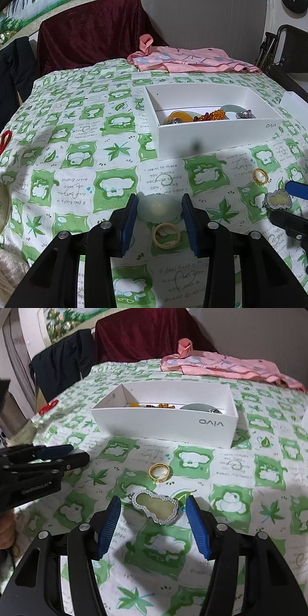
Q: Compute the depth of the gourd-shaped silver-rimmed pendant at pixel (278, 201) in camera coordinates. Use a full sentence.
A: In this image, the depth of the gourd-shaped silver-rimmed pendant at pixel (278, 201) is roughly 0.110 m.
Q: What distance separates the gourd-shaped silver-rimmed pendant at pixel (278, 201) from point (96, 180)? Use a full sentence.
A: Point (96, 180) lies at a distance from the gourd-shaped silver-rimmed pendant at pixel (278, 201) of about 0.199 m.
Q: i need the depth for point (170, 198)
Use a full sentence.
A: The depth of point (170, 198) is 0.127 m.
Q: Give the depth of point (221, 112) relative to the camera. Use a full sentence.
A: The distance between the lens and point (221, 112) is 0.171 m.
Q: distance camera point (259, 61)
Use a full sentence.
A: The distance between the lens and point (259, 61) is 0.549 m.
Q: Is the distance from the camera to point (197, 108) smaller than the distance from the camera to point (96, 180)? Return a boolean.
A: false
